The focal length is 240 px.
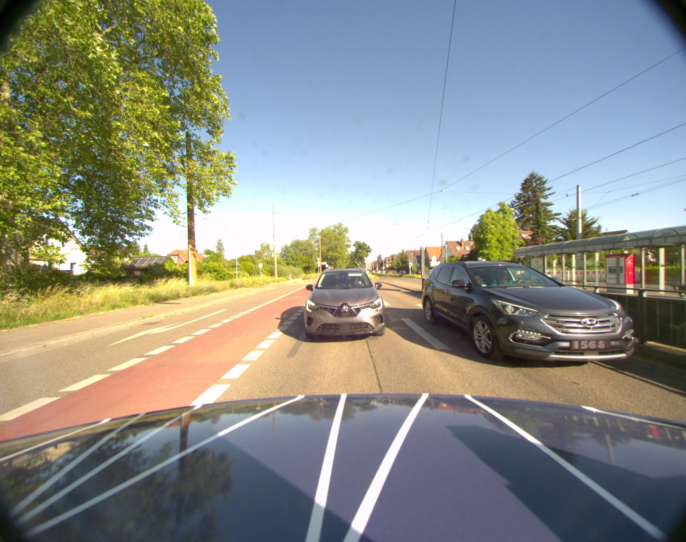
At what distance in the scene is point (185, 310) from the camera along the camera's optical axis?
10.6 meters

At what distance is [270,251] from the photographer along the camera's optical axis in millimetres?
75571

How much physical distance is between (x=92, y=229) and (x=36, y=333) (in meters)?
9.42

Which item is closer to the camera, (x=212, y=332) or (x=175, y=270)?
(x=212, y=332)

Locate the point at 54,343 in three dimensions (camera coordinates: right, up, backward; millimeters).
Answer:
(-7081, -1702, -5884)

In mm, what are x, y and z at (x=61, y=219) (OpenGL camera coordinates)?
(-8767, 1688, -7472)

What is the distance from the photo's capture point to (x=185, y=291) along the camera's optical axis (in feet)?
46.0

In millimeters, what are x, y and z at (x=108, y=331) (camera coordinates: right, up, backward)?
(-6891, -1683, -7026)

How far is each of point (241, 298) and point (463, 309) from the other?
1393cm

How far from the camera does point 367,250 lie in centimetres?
6395

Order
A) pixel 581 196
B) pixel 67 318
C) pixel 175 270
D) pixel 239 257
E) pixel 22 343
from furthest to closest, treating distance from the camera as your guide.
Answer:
pixel 239 257 → pixel 175 270 → pixel 581 196 → pixel 67 318 → pixel 22 343

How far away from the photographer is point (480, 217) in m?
41.3

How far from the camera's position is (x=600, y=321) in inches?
123

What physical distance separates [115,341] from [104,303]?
4.96 m

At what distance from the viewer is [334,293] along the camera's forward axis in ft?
19.1

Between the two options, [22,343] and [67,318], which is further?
[67,318]

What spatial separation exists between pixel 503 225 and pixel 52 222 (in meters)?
49.4

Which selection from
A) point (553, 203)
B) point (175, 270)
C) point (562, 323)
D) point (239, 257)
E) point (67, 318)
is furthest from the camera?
point (553, 203)

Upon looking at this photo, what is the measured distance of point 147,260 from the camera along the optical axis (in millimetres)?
32106

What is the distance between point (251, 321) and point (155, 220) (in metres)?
8.30

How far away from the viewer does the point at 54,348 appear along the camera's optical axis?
18.3 feet

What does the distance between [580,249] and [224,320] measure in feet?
60.0

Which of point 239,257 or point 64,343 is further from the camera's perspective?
point 239,257
